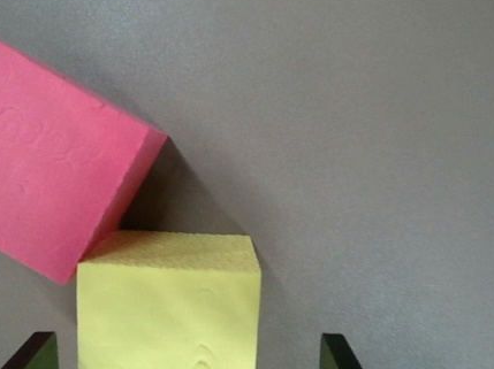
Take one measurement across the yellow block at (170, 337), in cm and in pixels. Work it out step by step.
True size ≈ 6.0 cm
Edge pixels: (78, 333), (256, 341)
Apparent size = √((256 - 78)² + (341 - 333)²) = 178 px
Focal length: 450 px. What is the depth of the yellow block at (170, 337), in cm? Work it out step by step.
Depth = focal length · true size / apparent size = 450 · 6.0 / 178 = 15.2 cm
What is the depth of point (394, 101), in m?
0.20
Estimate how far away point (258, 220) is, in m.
0.20
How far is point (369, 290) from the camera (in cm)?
20.7
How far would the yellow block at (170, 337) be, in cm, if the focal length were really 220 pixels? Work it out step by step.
Depth = focal length · true size / apparent size = 220 · 6.0 / 178 = 7.4 cm
